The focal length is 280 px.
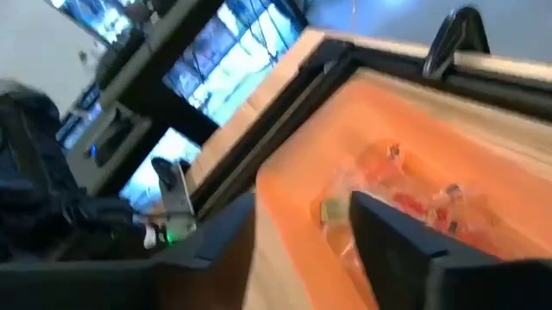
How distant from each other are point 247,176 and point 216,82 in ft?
8.509

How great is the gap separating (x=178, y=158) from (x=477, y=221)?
0.441m

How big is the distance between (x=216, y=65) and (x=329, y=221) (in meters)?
2.934

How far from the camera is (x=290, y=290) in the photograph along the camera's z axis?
0.249 metres

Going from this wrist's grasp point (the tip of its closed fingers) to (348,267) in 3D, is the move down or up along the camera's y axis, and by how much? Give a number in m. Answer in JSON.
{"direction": "down", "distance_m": 0.072}

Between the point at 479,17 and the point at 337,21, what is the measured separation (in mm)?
2040

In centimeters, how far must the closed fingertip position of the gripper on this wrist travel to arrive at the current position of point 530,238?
15.1

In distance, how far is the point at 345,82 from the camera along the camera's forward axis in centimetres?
33.6

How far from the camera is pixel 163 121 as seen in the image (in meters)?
0.627

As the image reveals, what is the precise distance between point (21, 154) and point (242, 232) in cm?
40.3

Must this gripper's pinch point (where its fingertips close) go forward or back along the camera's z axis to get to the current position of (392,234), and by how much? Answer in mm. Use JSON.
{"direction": "back", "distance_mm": 36}

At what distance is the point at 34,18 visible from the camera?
2.047m

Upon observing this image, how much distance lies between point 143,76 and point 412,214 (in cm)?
56.4

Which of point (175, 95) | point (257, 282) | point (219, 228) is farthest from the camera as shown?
point (175, 95)

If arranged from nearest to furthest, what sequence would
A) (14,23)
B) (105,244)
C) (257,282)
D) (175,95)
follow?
(257,282) → (105,244) → (175,95) → (14,23)

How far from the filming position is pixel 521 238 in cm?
16.7

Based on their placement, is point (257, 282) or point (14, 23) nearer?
point (257, 282)

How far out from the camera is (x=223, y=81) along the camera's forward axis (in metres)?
2.649

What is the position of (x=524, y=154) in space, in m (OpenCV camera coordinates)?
(0.165, -0.001, 0.188)

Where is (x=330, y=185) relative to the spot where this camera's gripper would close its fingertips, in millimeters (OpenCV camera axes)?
(38, 11, 168)

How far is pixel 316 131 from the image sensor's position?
1.069ft

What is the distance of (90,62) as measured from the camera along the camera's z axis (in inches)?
89.83

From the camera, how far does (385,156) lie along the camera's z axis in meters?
0.257

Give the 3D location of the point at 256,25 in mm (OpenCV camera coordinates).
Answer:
(-246, -1293, 2762)

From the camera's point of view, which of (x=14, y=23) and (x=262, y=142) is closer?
(x=262, y=142)

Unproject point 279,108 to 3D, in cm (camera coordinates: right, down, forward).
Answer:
(-0.3, -6.4, 37.8)

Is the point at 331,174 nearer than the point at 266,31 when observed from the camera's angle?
Yes
